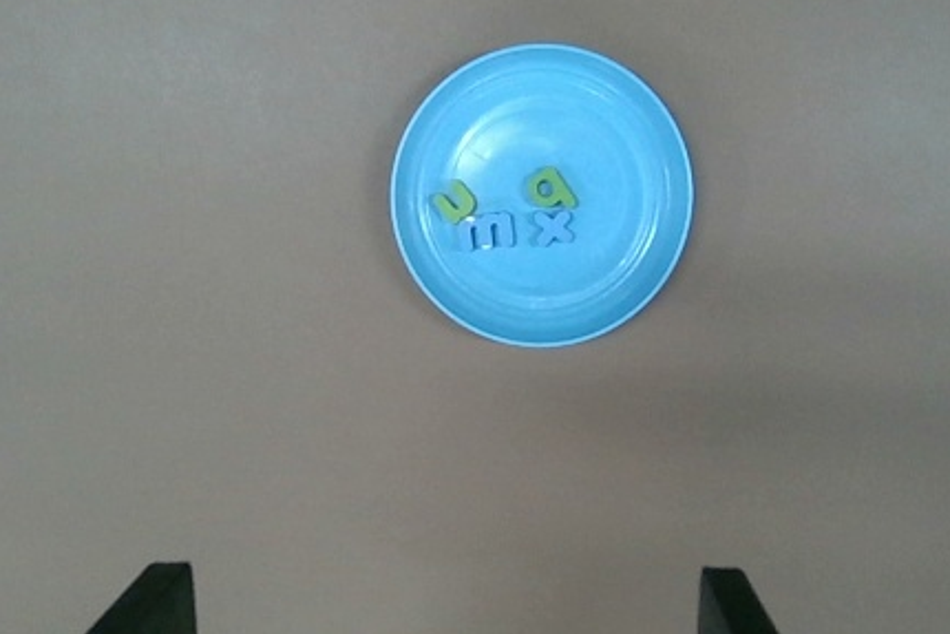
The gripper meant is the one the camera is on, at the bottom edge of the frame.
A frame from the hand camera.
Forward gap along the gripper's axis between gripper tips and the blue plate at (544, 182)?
42.9 cm.

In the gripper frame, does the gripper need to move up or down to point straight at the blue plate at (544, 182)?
Up.

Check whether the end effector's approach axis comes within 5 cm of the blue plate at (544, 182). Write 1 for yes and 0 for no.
0

